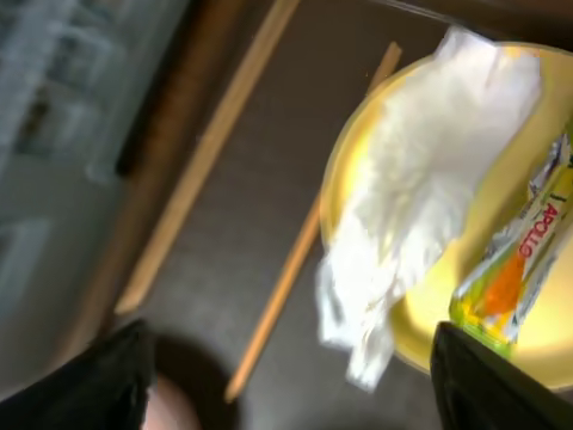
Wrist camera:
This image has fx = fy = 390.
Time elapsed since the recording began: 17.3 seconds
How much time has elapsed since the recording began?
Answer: 17.3 seconds
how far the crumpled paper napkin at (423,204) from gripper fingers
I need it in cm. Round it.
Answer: approx. 14 cm
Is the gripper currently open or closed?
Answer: The gripper is open.
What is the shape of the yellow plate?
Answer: Round
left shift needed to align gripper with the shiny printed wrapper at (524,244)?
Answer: no
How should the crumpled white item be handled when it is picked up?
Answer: Pinch it gently to avoid tearing
